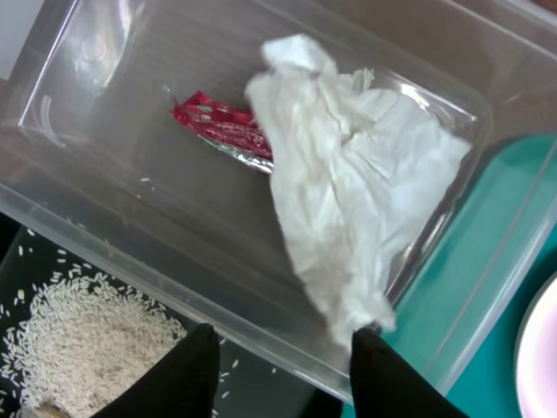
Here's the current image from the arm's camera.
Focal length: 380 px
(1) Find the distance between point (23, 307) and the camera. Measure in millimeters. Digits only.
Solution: 285
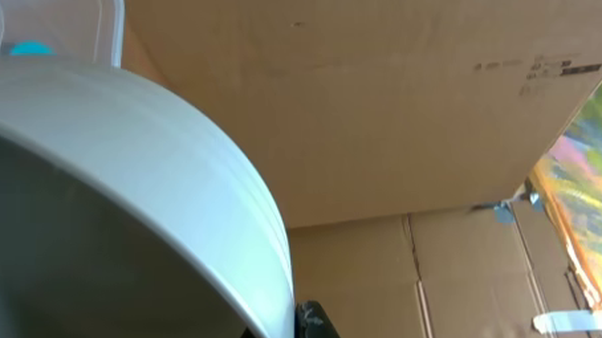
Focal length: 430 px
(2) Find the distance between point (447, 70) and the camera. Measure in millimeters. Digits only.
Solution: 743
